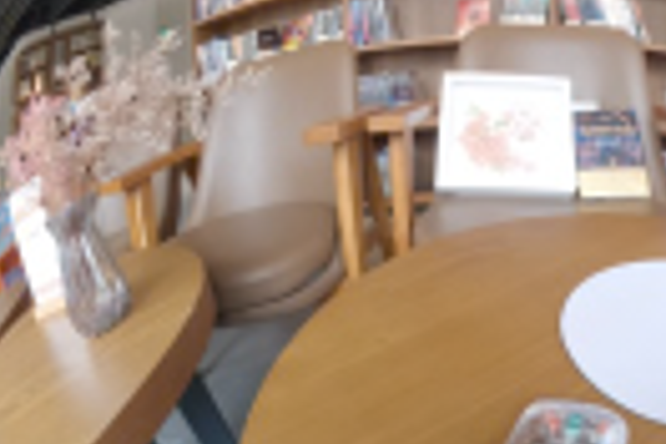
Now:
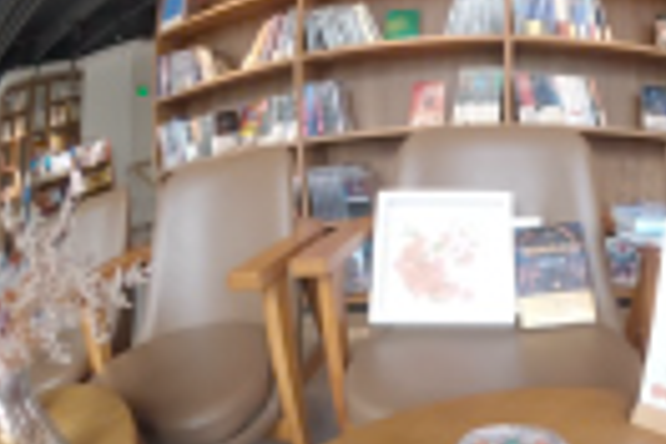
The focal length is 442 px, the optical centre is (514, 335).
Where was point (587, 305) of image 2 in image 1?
[642, 181]
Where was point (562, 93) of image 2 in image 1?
[607, 10]
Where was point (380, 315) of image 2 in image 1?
[446, 181]
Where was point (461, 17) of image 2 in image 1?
out of view
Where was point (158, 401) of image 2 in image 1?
[218, 261]
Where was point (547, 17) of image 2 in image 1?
out of view
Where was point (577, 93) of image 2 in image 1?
[622, 11]
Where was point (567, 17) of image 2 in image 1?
out of view
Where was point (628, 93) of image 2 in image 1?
out of view
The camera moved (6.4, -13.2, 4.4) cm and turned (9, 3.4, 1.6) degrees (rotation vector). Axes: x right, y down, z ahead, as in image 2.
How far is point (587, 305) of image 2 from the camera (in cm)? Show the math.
Same point in image 1: (642, 181)
Lens distortion: too large to triangulate
Depth by eye ~ 90.4 cm
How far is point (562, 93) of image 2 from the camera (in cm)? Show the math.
Same point in image 1: (607, 10)
Lens distortion: too large to triangulate
Depth by eye ~ 162.7 cm
